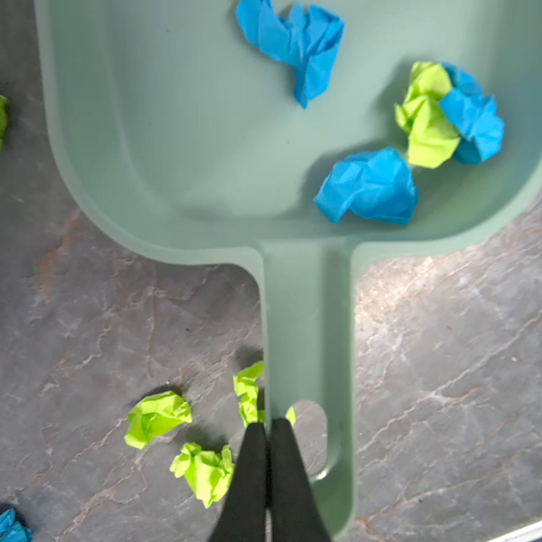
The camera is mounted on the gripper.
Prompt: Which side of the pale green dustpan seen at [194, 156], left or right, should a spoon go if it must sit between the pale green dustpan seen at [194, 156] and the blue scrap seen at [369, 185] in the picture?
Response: right

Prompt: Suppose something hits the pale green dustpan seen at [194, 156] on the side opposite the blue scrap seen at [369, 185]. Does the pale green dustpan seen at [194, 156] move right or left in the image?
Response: right

